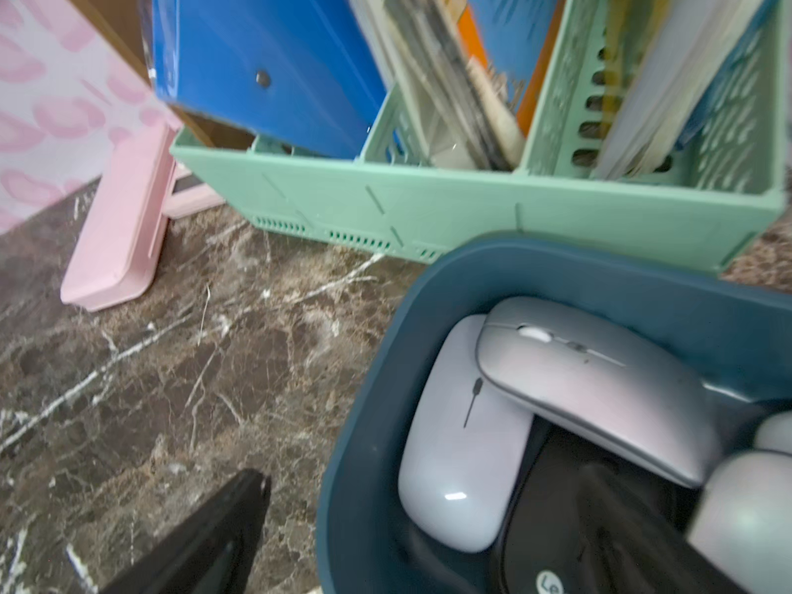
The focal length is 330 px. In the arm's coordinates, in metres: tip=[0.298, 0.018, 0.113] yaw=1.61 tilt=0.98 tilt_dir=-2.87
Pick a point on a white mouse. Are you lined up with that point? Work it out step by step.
White mouse: at (459, 436)
Going straight down, the gripper lands at: (468, 486)
Offset right in the image ≈ -0.003 m
Offset up in the image ≈ 0.021 m
Image right, in the arm's axes = (cos(yaw), sin(yaw)) = (cos(1.61), sin(1.61)) = (-0.039, 0.999)
Image up, in the arm's axes = (-sin(yaw), cos(yaw)) = (-0.999, -0.039)
Move = offset right × image right + offset up × image up = -0.003 × (-0.039, 0.999) + 0.021 × (-0.999, -0.039) = (-0.021, -0.004) m
Goal = tip + move = (0.298, 0.018) + (-0.021, -0.004) = (0.277, 0.014) m
Length of the move = √((-0.021)² + (-0.004)²) = 0.021 m
Lined up (within 0.02 m)? 0.021 ≥ 0.02, so no
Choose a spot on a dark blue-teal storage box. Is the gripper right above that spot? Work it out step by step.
Dark blue-teal storage box: at (371, 412)
Going straight down, the gripper lands at: (468, 486)
Offset right in the image ≈ -0.038 m
Offset up in the image ≈ 0.029 m
Image right, in the arm's axes = (cos(yaw), sin(yaw)) = (cos(1.61), sin(1.61)) = (-0.039, 0.999)
Image up, in the arm's axes = (-sin(yaw), cos(yaw)) = (-0.999, -0.039)
Move = offset right × image right + offset up × image up = -0.038 × (-0.039, 0.999) + 0.029 × (-0.999, -0.039) = (-0.027, -0.039) m
Goal = tip + move = (0.298, 0.018) + (-0.027, -0.039) = (0.271, -0.021) m
Length of the move = √((-0.027)² + (-0.039)²) = 0.047 m
Lined up (within 0.02 m)? 0.047 ≥ 0.02, so no
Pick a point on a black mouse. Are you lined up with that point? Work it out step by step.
Black mouse: at (551, 519)
Going straight down, the gripper lands at: (468, 486)
Offset right in the image ≈ 0.036 m
Offset up in the image ≈ -0.011 m
Image right, in the arm's axes = (cos(yaw), sin(yaw)) = (cos(1.61), sin(1.61)) = (-0.039, 0.999)
Image up, in the arm's axes = (-sin(yaw), cos(yaw)) = (-0.999, -0.039)
Move = offset right × image right + offset up × image up = 0.036 × (-0.039, 0.999) + (-0.011) × (-0.999, -0.039) = (0.010, 0.036) m
Goal = tip + move = (0.298, 0.018) + (0.010, 0.036) = (0.308, 0.054) m
Length of the move = √(0.010² + 0.036²) = 0.037 m
Lined up (within 0.02 m)? 0.037 ≥ 0.02, so no
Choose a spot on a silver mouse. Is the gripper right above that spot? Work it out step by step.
Silver mouse: at (592, 379)
Going straight down, the gripper lands at: (468, 486)
Offset right in the image ≈ 0.060 m
Offset up in the image ≈ 0.040 m
Image right, in the arm's axes = (cos(yaw), sin(yaw)) = (cos(1.61), sin(1.61)) = (-0.039, 0.999)
Image up, in the arm's axes = (-sin(yaw), cos(yaw)) = (-0.999, -0.039)
Move = offset right × image right + offset up × image up = 0.060 × (-0.039, 0.999) + 0.040 × (-0.999, -0.039) = (-0.042, 0.058) m
Goal = tip + move = (0.298, 0.018) + (-0.042, 0.058) = (0.256, 0.076) m
Length of the move = √((-0.042)² + 0.058²) = 0.072 m
Lined up (within 0.02 m)? 0.072 ≥ 0.02, so no
